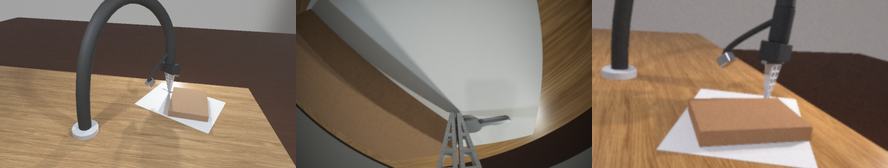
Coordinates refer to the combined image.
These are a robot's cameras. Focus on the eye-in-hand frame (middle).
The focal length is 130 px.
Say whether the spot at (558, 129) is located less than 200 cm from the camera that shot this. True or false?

true

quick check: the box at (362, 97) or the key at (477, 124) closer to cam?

The box, it seems.

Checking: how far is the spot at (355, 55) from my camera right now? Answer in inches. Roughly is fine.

Somewhere near 4 in.

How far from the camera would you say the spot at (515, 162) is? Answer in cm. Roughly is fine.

194 cm, roughly.

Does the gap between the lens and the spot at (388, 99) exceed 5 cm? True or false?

true

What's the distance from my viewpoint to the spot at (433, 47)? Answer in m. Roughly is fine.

The camera is 0.09 m from the spot at (433, 47).

